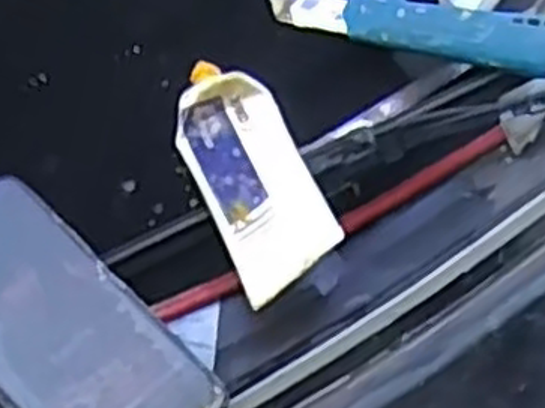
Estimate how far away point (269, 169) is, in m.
0.496
